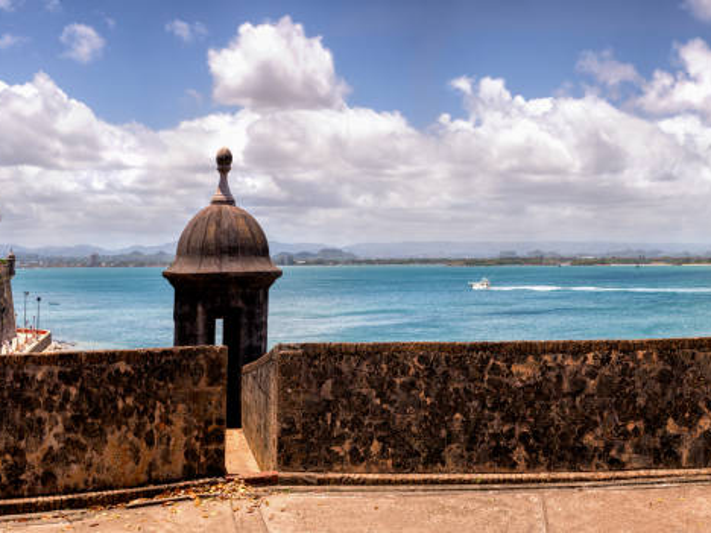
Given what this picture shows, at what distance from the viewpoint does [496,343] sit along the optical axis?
6.87m

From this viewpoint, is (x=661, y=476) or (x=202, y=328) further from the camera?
(x=202, y=328)

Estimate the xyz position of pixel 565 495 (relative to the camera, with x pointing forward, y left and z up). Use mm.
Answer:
(6476, -1978, -2158)

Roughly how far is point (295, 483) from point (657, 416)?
3683mm

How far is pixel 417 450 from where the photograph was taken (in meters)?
6.85

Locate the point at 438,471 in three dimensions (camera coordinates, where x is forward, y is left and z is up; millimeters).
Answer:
(6842, -822, -2038)

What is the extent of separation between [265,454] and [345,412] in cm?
129

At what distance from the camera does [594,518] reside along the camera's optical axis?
19.4 ft

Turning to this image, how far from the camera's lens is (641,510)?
19.8ft

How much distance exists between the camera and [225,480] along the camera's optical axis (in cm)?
674

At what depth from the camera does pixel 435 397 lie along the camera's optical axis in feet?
22.5

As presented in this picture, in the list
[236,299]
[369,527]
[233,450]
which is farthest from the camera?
[236,299]

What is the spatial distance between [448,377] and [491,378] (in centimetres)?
43

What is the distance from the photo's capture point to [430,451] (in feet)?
22.5

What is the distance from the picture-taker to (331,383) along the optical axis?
6.80 meters

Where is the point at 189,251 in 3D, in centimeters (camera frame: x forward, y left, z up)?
(1149, 277, 25)

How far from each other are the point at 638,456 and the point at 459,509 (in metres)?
2.08

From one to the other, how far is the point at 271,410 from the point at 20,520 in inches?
96.2

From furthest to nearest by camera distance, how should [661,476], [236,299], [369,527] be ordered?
[236,299]
[661,476]
[369,527]

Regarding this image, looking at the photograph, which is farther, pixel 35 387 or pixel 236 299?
pixel 236 299

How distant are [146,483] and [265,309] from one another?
5.24 m

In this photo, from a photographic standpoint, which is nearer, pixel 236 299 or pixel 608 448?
pixel 608 448

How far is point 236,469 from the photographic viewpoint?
313 inches
